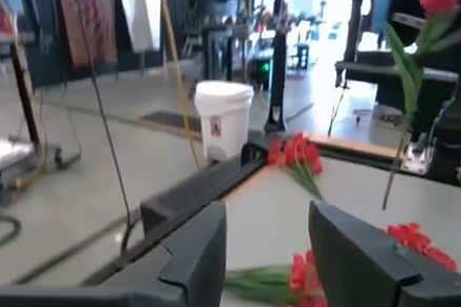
1. pointing at the red tulip @ 437,0: required horizontal and vertical move
In centimeters, please.
Shift 14.6 centimetres to the right and 8.5 centimetres up.
2. After a 10 centimetres push forward along its pointing axis, is the end effector still shy of the red tulip @ 437,0? Return a boolean.
true
